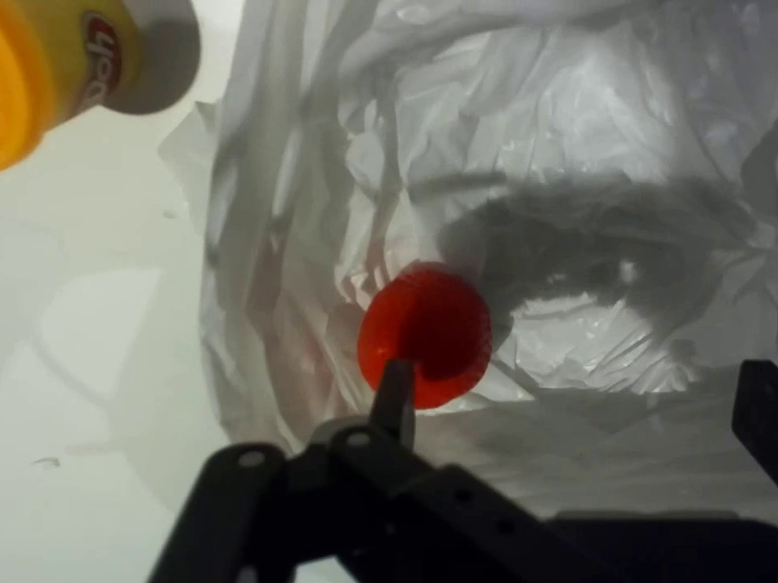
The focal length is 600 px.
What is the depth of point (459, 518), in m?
0.086
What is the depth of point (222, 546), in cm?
8.7
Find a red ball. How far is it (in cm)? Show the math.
Position in the image: (433, 318)
Edges: (367, 309), (488, 361)
Apparent size = √((488 − 367)² + (361 − 309)²) = 132 px
Physical size ≈ 4.1 cm
Depth = focal length × physical size ÷ apparent size = 600 × 4.1 ÷ 132 = 18.6 cm
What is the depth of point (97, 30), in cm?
16.0
